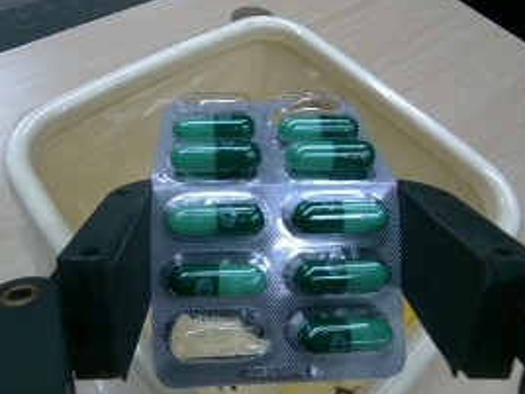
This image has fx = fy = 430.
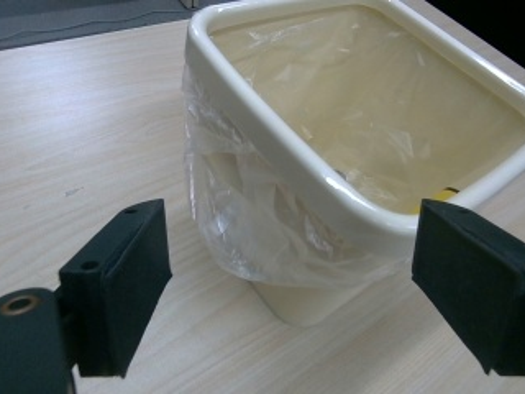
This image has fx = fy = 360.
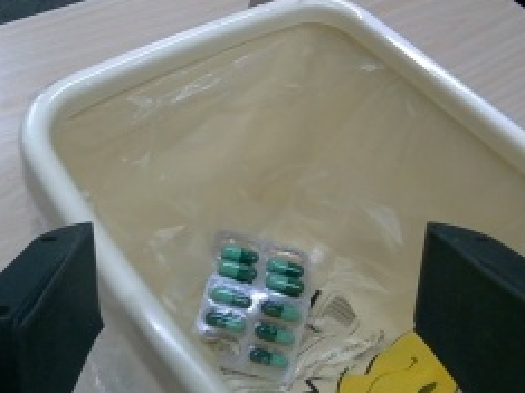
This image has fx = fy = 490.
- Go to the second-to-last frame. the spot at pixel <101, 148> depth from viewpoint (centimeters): 31.3
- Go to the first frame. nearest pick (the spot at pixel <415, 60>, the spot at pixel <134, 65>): spot at pixel <134, 65>
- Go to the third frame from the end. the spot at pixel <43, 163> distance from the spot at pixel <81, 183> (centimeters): 3.0
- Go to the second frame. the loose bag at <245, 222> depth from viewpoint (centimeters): 18.5
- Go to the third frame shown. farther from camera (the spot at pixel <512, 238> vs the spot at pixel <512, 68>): spot at pixel <512, 68>
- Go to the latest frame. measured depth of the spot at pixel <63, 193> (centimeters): 12.9
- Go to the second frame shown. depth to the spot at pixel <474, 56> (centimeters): 21.1
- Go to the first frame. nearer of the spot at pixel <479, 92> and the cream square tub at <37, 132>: cream square tub at <37, 132>
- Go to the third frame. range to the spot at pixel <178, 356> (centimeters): 11.1
